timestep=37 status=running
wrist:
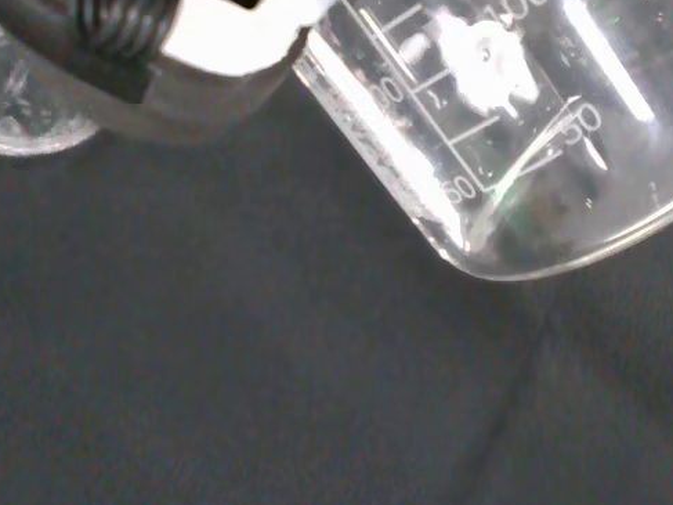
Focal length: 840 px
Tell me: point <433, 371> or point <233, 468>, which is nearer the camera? point <233, 468>
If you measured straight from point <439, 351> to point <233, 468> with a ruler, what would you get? 88 millimeters
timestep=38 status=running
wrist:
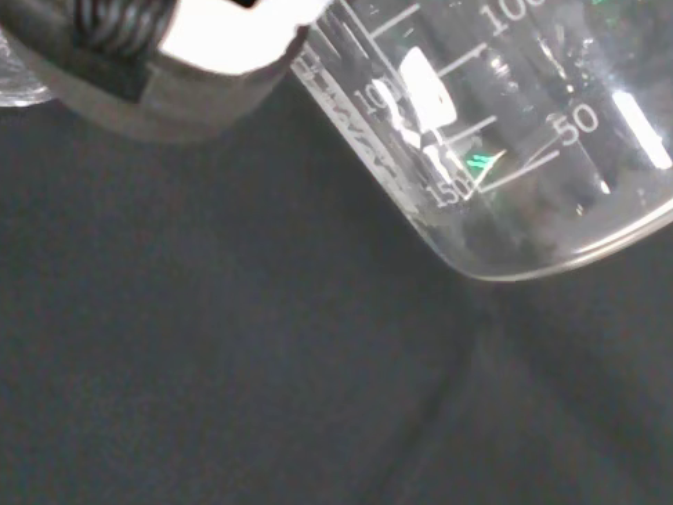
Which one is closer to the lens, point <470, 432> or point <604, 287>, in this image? point <470, 432>
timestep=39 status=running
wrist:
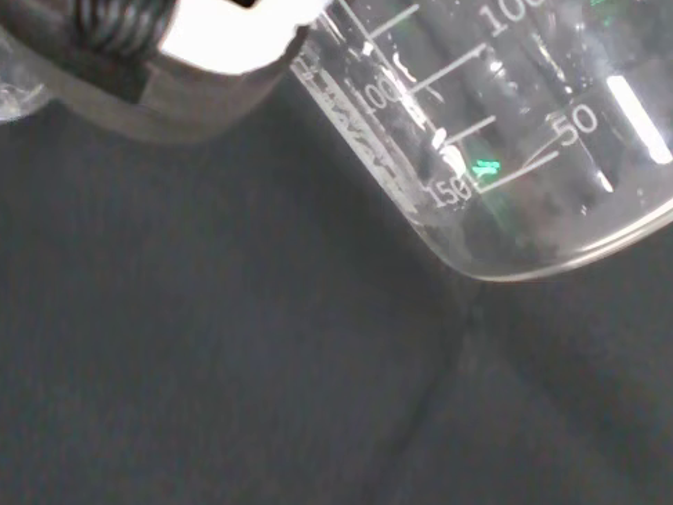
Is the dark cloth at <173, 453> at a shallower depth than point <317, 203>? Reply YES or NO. YES
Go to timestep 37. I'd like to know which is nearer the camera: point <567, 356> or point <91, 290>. point <91, 290>
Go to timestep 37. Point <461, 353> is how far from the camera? 306 millimeters
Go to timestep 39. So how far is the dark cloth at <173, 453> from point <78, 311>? 52 millimeters
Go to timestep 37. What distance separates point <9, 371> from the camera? 226 millimeters
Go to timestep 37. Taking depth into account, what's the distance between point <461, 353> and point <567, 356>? 53 millimeters
